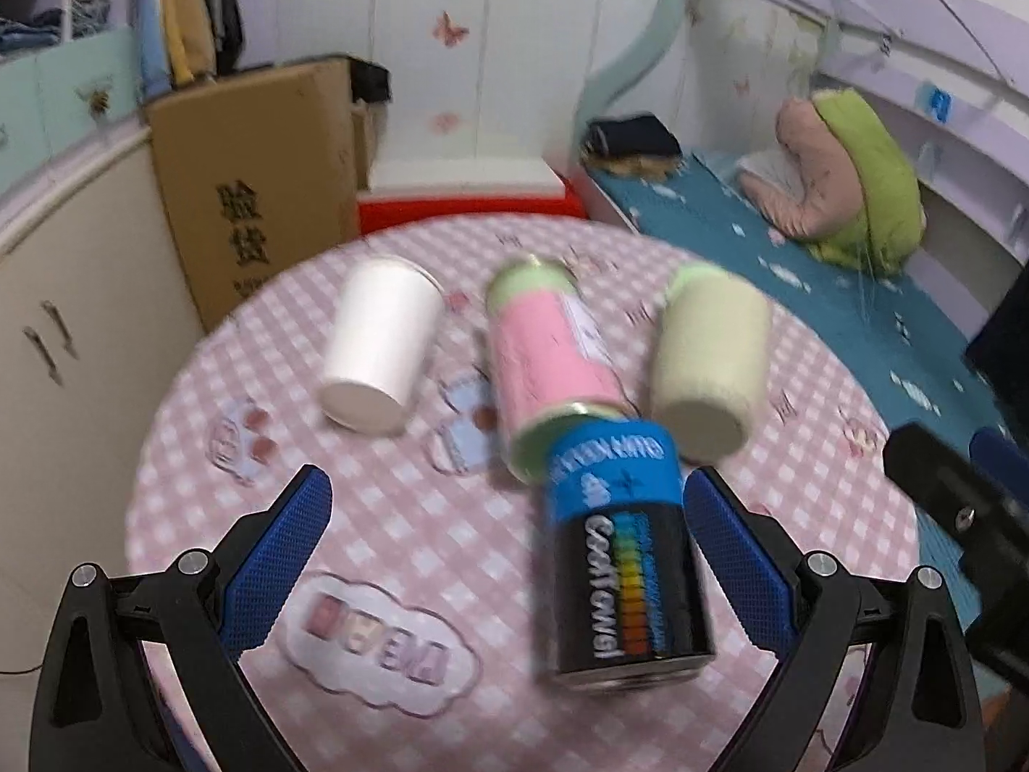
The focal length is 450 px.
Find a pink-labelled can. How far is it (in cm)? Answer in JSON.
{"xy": [552, 372], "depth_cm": 21.4}
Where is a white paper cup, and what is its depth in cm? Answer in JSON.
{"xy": [388, 317], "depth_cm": 24.8}
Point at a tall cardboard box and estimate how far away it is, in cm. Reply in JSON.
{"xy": [251, 153], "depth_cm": 77.8}
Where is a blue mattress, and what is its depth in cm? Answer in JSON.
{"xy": [887, 330], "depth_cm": 89.7}
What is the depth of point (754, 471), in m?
0.247
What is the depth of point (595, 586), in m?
0.141
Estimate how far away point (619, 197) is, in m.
1.305
